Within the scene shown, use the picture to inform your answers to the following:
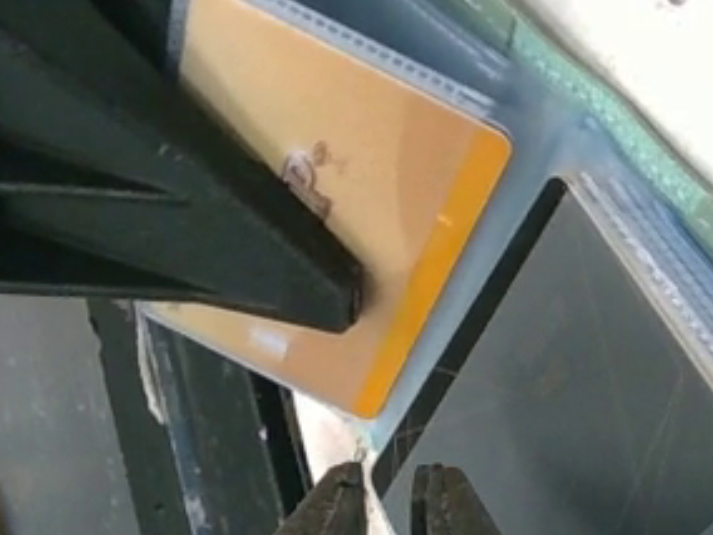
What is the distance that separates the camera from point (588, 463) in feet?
0.49

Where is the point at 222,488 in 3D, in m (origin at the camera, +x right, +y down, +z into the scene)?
(-0.042, 0.069, 0.307)

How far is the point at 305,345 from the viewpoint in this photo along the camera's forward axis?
0.640 ft

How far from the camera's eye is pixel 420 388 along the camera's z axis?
0.618 feet

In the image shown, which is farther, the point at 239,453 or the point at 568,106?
the point at 239,453

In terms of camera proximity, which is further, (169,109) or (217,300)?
(217,300)

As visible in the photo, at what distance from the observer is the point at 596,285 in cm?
14.3

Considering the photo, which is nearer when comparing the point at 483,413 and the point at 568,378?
the point at 568,378

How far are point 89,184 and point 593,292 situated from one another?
0.09 m

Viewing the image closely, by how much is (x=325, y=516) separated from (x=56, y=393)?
1.207 feet

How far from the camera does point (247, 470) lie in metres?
0.29

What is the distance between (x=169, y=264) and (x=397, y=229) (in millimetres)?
42

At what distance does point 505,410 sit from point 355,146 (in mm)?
51

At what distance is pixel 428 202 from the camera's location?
0.548 feet

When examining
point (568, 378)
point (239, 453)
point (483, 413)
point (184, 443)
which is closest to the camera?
point (568, 378)

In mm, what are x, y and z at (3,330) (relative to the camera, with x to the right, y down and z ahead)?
(-187, 34, 537)

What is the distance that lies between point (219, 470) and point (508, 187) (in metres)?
0.18

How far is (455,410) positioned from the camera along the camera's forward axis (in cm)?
17.8

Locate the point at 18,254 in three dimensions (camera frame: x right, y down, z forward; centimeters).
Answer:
(-6.2, -0.2, 18.7)

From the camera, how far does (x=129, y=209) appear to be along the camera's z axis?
175 mm

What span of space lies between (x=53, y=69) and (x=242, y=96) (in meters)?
0.03

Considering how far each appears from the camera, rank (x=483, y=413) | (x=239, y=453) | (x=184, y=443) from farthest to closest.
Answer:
(x=184, y=443) > (x=239, y=453) > (x=483, y=413)

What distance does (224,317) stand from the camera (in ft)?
0.65
